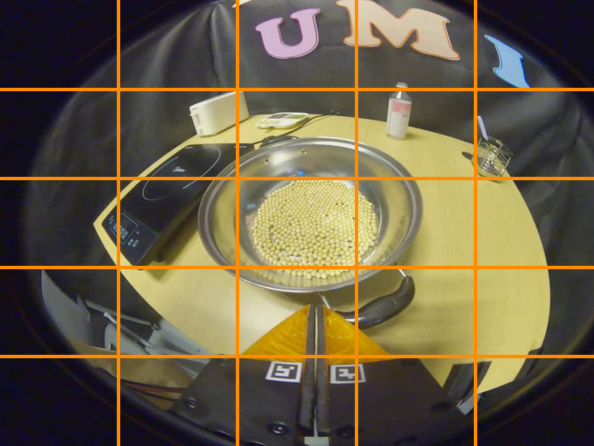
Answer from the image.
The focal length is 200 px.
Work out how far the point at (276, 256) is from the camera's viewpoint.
24cm

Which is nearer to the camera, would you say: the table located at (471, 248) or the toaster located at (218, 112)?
the table

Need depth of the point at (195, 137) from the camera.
69cm

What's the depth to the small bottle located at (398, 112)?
38cm

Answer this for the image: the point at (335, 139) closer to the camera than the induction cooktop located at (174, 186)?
yes

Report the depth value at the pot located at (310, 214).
28cm

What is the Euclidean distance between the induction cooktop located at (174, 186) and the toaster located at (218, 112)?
42cm

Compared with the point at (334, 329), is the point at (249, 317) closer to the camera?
no

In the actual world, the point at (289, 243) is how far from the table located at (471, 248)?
26cm

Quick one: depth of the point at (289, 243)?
25cm

